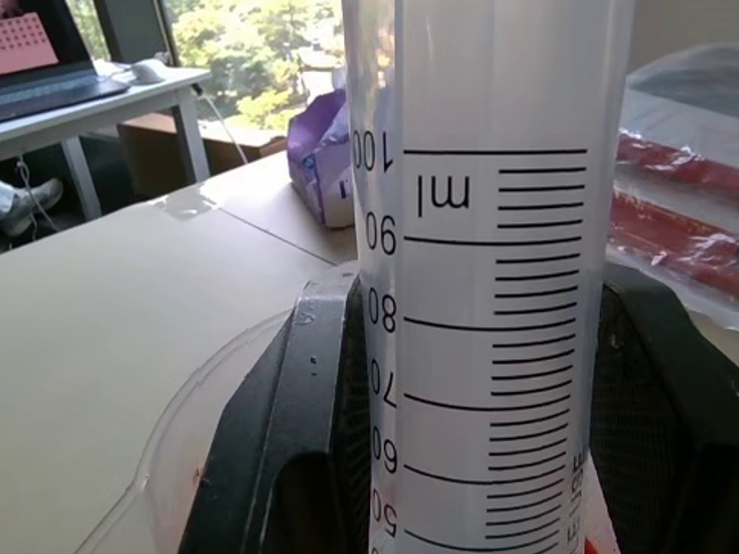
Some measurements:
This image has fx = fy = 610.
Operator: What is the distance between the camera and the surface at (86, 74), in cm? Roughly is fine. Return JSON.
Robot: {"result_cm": 106}
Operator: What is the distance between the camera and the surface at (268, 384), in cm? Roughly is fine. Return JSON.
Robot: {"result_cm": 7}
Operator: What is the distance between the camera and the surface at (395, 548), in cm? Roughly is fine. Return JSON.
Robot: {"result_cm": 9}
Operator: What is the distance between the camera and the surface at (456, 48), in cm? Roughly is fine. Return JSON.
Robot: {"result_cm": 6}
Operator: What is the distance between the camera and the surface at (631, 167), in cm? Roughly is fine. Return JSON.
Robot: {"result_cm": 35}
